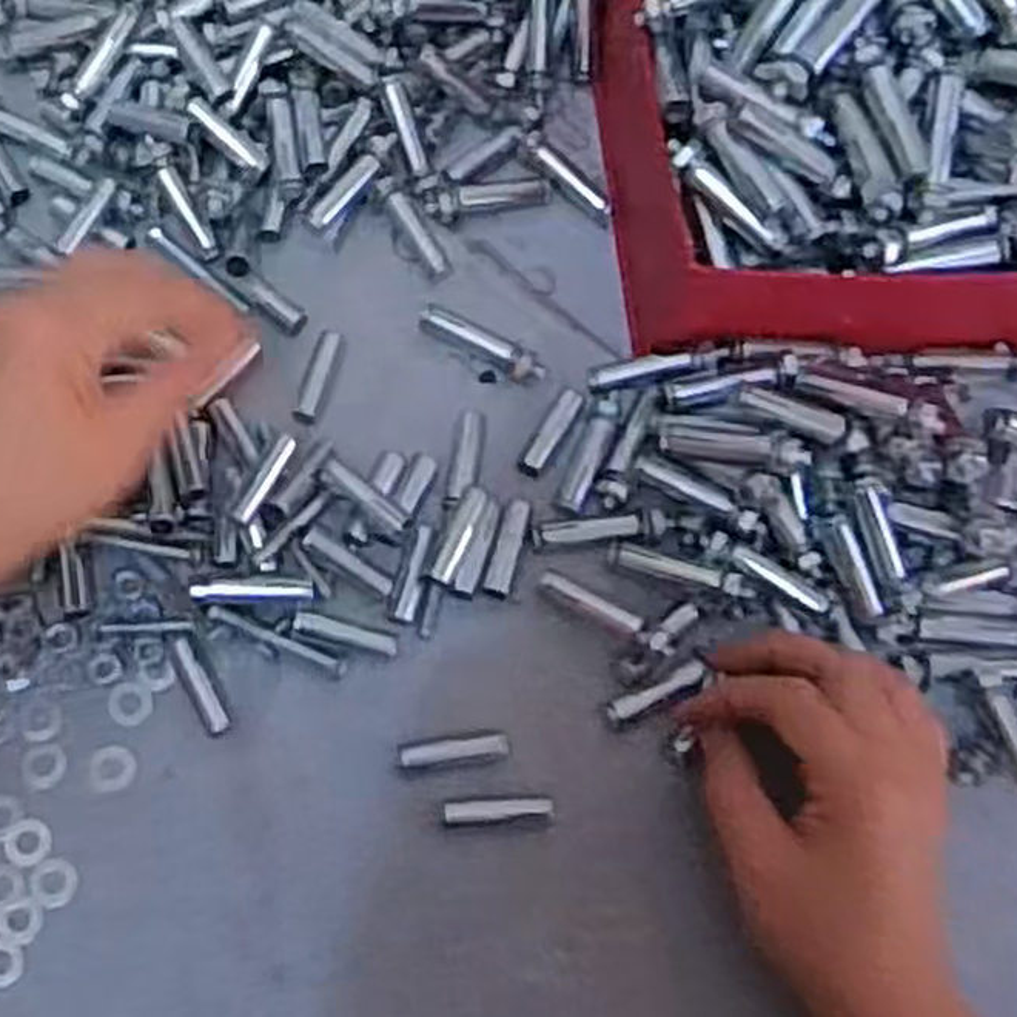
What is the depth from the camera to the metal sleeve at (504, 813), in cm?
44.3
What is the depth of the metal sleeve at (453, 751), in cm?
45.3
